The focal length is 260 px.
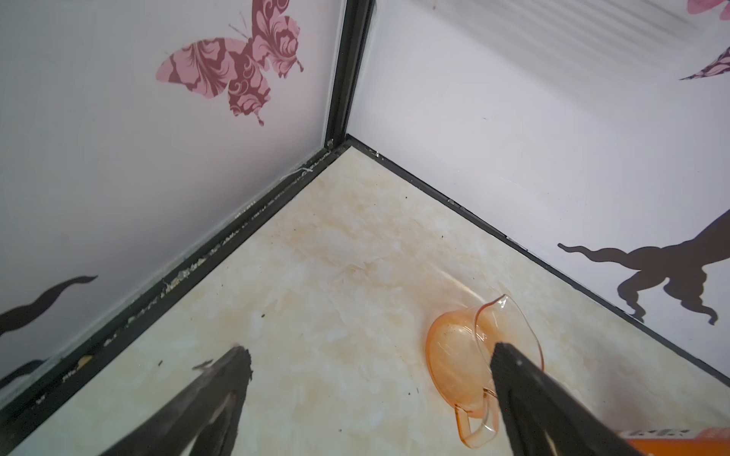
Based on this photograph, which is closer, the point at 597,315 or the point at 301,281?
the point at 301,281

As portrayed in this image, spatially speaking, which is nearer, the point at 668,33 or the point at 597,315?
the point at 668,33

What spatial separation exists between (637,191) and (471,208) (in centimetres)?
22.9

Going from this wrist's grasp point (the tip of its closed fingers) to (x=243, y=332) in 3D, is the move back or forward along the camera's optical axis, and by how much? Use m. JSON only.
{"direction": "forward", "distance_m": 0.171}

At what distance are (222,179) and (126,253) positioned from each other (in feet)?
0.398

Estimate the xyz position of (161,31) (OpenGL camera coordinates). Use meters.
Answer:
(-0.160, 0.133, -0.195)

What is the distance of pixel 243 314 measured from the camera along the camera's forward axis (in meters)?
0.275

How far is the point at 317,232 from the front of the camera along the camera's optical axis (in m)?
0.360

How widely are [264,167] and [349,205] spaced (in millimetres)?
143

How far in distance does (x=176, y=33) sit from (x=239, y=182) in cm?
18.2

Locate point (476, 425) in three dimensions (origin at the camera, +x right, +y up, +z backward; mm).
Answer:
(116, -210, -275)

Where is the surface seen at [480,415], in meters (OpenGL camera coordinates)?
(0.121, -0.203, -0.279)

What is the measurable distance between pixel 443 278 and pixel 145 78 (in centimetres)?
38.4

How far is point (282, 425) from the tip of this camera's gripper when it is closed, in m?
0.203

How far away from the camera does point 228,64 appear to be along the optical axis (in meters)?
0.259

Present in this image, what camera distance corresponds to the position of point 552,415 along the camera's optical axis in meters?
0.066

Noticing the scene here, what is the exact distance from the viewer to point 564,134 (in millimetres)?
369

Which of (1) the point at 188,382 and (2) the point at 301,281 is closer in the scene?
(1) the point at 188,382

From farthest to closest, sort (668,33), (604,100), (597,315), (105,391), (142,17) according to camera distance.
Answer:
1. (597,315)
2. (604,100)
3. (668,33)
4. (105,391)
5. (142,17)

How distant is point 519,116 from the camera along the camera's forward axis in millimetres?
382

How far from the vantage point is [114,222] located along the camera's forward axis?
0.784 feet

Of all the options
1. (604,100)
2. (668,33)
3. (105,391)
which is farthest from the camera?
(604,100)

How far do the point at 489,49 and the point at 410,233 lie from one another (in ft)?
0.877

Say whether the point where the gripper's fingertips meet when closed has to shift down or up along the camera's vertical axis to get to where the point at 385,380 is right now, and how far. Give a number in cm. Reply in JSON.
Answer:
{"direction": "down", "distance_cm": 11.5}

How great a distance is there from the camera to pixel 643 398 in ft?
1.143

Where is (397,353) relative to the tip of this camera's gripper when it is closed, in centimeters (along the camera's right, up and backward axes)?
(3.4, -9.7, -20.2)

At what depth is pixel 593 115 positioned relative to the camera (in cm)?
34.3
